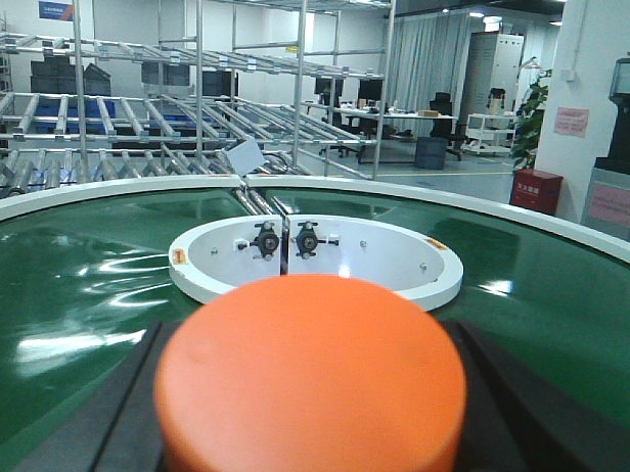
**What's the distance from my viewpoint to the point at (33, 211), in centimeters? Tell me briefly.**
The point at (33, 211) sits 133.1 centimeters from the camera.

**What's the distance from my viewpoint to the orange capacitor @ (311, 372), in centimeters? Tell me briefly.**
The orange capacitor @ (311, 372) sits 8.1 centimeters from the camera.

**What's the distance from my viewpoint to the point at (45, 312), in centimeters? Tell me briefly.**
The point at (45, 312) sits 83.9 centimeters from the camera.

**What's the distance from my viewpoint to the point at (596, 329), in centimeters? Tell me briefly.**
The point at (596, 329) sits 93.0 centimeters from the camera.

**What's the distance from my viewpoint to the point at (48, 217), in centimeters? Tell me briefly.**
The point at (48, 217) sits 132.2 centimeters from the camera.

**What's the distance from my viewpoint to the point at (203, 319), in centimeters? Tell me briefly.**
The point at (203, 319) sits 9.3 centimeters from the camera.

